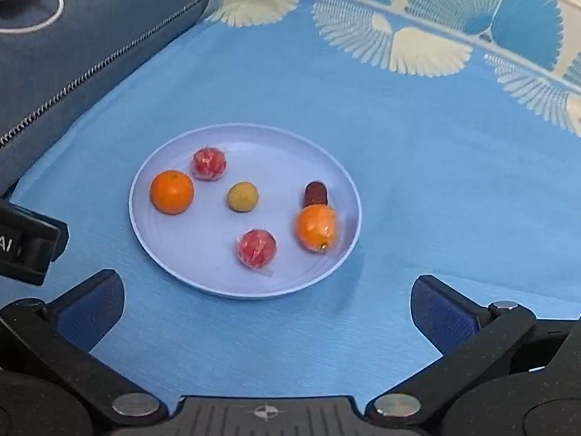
<question>Which side edge of the image is the round pale lilac plastic plate @ column 194, row 244 close to, right or left?</question>
<answer>left</answer>
<question>If someone assumed the round pale lilac plastic plate @ column 194, row 244 was exactly as large as the red fruit @ column 257, row 250, would they overestimate or underestimate the size of the round pale lilac plastic plate @ column 194, row 244?</question>
<answer>underestimate</answer>
<question>Held up at the same distance, which would hide a larger area of the wall behind it, the round pale lilac plastic plate @ column 194, row 244 or the red fruit @ column 257, row 250?</question>
<answer>the round pale lilac plastic plate</answer>
